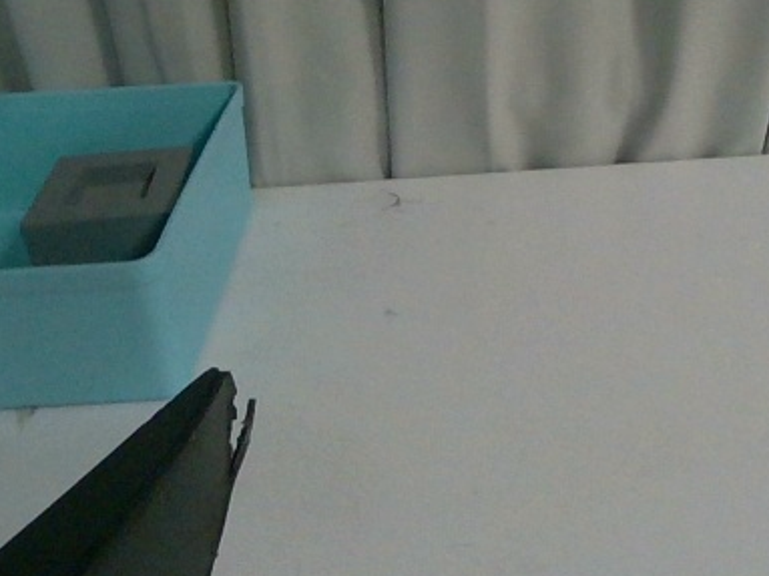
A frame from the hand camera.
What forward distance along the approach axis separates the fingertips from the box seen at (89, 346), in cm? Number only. 25.7
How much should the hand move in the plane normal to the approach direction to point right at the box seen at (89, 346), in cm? 21.2 to the left, 21.7 down
